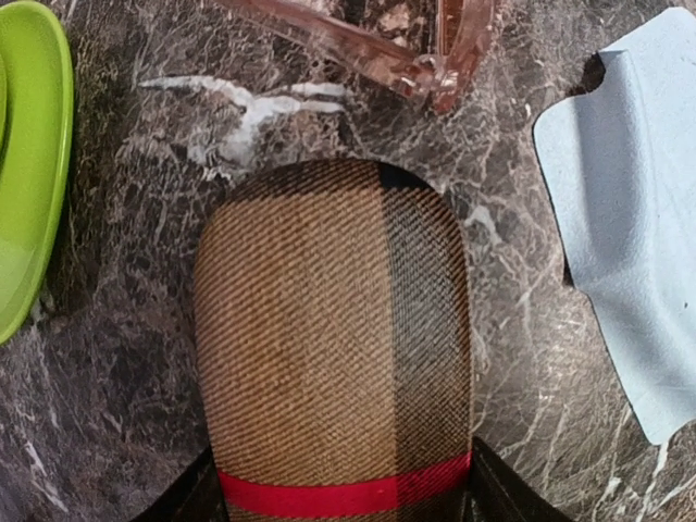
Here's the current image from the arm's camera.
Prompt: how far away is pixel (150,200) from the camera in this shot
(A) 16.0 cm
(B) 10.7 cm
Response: (B) 10.7 cm

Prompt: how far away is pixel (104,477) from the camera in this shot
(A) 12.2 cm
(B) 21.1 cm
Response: (A) 12.2 cm

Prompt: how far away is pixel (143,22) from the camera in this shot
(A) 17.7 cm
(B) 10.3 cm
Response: (B) 10.3 cm

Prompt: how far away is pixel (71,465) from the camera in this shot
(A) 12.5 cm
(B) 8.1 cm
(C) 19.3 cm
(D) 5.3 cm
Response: (A) 12.5 cm

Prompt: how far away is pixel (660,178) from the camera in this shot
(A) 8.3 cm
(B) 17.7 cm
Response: (A) 8.3 cm

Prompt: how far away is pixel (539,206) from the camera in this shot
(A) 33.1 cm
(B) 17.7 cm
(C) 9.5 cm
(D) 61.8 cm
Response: (C) 9.5 cm

